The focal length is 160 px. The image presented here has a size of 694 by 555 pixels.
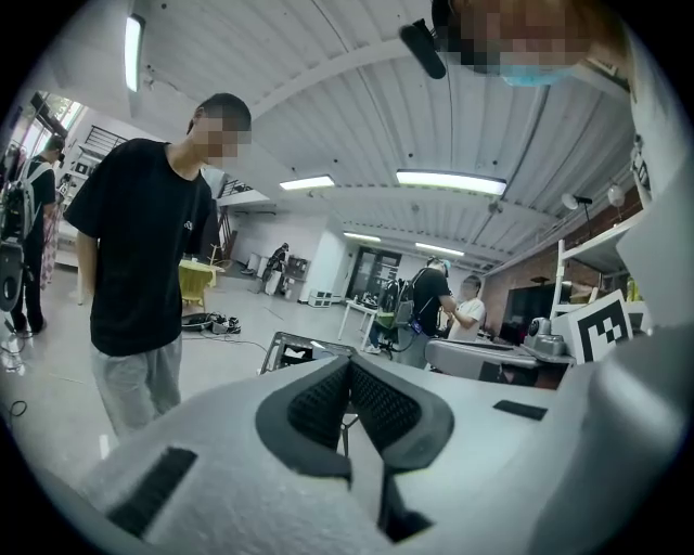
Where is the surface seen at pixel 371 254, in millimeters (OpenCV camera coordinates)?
(837, -777, 5626)

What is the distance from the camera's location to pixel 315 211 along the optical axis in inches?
193.60

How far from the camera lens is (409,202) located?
9.469ft

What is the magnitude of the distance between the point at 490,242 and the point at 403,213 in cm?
222.4

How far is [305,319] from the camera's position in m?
3.586

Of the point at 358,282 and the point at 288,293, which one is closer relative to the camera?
the point at 288,293

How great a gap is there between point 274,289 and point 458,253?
16.364 ft

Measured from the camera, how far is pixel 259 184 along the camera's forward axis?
354.6 cm

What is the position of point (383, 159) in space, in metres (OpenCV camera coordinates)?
(0.510, -1.658, 2.008)

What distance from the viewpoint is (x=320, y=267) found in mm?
5069

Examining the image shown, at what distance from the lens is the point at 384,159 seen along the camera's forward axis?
200.3 cm

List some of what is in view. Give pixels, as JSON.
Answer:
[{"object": "black T-shirt", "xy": [140, 249]}]

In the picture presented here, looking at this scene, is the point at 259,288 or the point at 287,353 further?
the point at 259,288

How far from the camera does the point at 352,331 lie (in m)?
3.772

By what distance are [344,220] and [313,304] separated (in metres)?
2.842

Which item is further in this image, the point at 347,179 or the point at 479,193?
the point at 347,179

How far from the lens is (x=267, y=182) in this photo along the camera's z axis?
357.7 centimetres

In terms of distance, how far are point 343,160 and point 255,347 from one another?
2.978 m
